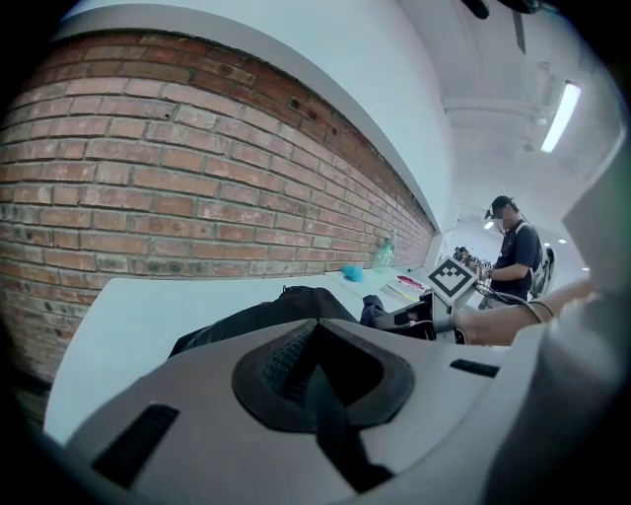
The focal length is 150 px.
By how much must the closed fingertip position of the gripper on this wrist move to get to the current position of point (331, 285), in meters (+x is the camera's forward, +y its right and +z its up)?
(0.518, 0.062, -0.105)

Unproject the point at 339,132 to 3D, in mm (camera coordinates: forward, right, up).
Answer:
(528, 101, 490)

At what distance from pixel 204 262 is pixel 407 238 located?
1.671 metres

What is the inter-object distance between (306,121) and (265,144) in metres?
0.183

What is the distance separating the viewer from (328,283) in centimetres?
64.4

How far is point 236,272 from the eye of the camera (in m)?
0.459

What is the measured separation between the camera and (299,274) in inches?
25.00

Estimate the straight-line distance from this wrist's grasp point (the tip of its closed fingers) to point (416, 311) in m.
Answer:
0.182

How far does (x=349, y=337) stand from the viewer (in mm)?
76

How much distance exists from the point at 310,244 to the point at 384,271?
0.640 metres

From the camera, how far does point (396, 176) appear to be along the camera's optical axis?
0.905m

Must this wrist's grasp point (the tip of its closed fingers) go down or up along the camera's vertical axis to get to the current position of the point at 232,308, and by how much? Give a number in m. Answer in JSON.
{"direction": "down", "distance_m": 0.098}

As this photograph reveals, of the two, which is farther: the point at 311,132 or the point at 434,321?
the point at 311,132

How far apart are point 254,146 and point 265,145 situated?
0.035 m

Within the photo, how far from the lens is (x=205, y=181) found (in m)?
0.326

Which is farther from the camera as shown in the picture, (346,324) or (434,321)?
(434,321)

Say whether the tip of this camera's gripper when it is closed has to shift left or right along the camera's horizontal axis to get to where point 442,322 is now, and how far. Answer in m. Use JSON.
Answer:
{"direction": "right", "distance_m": 0.166}

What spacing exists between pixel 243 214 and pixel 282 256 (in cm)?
21.3

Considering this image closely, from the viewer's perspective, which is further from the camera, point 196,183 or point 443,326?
point 196,183

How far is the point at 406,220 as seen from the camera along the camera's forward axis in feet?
4.113

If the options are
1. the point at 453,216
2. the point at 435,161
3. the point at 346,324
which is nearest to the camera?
the point at 346,324

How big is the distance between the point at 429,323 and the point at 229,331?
0.983 feet

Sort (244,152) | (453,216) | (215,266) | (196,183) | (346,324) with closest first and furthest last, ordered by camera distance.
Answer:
(346,324), (196,183), (244,152), (215,266), (453,216)

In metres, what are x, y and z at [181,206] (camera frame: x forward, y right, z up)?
(0.306, -0.352, 0.112)

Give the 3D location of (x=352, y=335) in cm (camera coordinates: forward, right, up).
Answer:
(7.8, 2.1, -5.1)

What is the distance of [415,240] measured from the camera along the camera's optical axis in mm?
1655

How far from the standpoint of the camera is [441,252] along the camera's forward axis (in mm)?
2521
